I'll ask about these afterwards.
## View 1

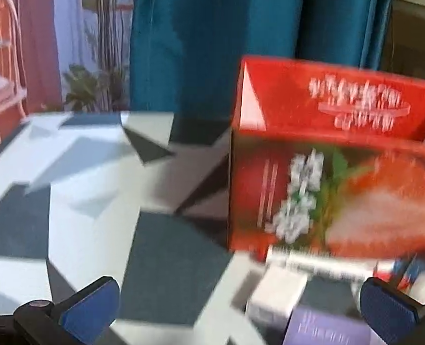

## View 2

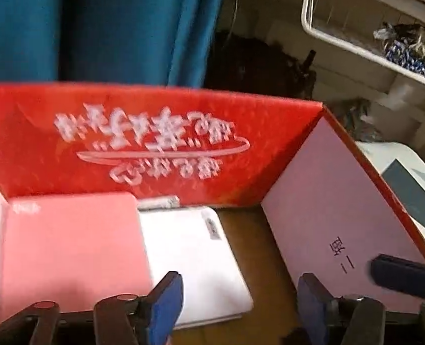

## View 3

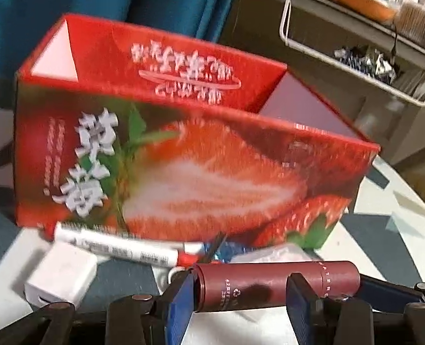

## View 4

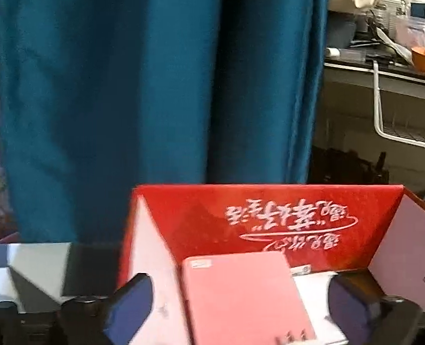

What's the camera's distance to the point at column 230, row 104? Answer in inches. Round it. 18 inches
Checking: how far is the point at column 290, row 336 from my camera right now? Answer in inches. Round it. 12 inches
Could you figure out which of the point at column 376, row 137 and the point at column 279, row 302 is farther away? the point at column 376, row 137
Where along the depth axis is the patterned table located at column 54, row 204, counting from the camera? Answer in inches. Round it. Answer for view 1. 16 inches
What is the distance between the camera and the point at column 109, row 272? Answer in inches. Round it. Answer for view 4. 17 inches
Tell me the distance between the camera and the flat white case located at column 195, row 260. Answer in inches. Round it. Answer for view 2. 11 inches
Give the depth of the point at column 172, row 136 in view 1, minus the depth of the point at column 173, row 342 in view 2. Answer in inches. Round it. 12 inches
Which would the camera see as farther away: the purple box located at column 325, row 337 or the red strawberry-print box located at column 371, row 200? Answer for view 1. the red strawberry-print box
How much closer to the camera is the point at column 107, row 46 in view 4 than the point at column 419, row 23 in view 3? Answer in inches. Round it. 11 inches
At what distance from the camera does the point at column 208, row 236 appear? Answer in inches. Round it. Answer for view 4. 15 inches
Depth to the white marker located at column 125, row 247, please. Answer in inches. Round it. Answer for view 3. 11 inches
